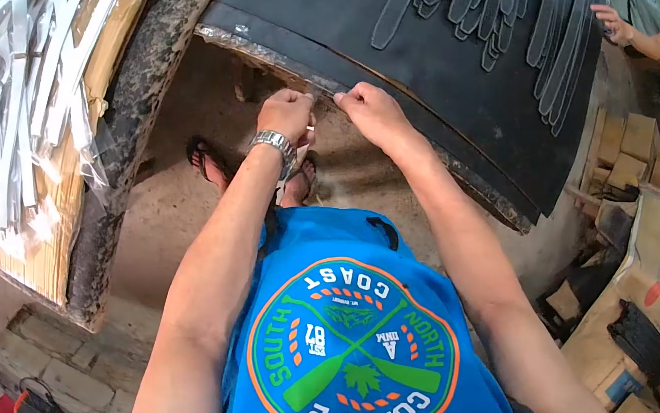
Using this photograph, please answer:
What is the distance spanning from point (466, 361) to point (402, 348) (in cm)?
6.2

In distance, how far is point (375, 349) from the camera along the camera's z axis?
24.5 cm

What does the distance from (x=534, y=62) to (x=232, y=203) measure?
621mm

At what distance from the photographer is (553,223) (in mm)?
1648

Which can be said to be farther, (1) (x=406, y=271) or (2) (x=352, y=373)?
(1) (x=406, y=271)

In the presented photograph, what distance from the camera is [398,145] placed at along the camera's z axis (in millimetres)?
359

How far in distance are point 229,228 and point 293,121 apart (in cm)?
15.7

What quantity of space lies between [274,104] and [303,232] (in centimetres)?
19.6

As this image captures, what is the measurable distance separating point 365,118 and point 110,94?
0.37 m

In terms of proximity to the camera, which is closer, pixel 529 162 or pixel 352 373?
pixel 352 373

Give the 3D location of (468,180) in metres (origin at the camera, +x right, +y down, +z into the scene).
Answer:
(0.261, -0.055, 0.534)

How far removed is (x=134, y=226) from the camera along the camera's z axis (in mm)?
1144

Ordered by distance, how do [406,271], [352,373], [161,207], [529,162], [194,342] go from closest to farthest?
[352,373] → [194,342] → [406,271] → [529,162] → [161,207]

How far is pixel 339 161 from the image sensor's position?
123.0 cm

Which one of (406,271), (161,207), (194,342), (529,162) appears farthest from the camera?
(161,207)

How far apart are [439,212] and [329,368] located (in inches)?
8.88

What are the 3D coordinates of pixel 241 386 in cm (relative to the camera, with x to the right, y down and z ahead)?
(-6.3, 12.9, 18.7)

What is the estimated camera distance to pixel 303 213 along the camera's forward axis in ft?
1.77

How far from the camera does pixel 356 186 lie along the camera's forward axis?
1.28m

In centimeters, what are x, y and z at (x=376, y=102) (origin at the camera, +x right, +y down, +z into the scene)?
(6.0, -13.4, 37.2)

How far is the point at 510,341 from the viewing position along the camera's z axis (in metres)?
0.24

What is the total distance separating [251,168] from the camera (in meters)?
0.33
